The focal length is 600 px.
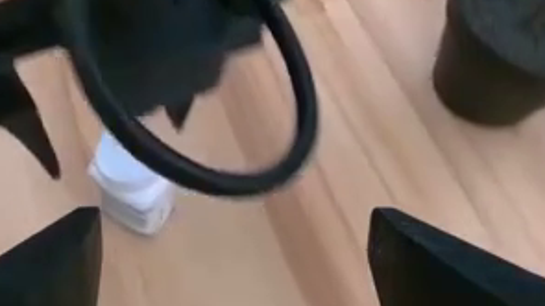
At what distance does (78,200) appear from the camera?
423mm

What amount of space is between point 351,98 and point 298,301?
0.172m

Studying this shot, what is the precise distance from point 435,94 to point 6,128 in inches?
14.12

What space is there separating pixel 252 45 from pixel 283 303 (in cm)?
23.6

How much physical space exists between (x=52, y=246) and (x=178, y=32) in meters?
0.129

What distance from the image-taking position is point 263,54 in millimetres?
504

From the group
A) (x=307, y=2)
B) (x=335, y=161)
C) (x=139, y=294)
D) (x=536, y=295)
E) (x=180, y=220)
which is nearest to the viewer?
(x=536, y=295)

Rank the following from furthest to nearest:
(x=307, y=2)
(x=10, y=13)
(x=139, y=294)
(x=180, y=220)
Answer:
(x=307, y=2), (x=180, y=220), (x=139, y=294), (x=10, y=13)

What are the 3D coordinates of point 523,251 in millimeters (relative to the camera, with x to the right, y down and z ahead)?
(174, 69, 453)

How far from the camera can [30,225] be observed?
1.343 ft

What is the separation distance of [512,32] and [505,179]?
112mm

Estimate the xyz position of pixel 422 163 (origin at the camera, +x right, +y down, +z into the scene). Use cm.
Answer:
(11.1, 0.7, 47.6)

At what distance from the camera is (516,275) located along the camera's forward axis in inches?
3.27

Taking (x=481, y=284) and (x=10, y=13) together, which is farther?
(x=10, y=13)

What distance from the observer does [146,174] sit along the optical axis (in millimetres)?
359

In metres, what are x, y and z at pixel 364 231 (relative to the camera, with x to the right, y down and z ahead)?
(0.063, 0.055, 0.444)

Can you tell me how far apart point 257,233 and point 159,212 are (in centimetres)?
7.4

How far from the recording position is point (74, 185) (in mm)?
428

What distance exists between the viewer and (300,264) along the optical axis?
426 millimetres

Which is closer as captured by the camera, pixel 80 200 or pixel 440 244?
pixel 440 244

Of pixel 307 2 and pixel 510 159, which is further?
pixel 307 2

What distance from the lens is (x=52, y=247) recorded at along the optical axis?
0.082 metres

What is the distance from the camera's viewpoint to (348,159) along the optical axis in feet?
1.538
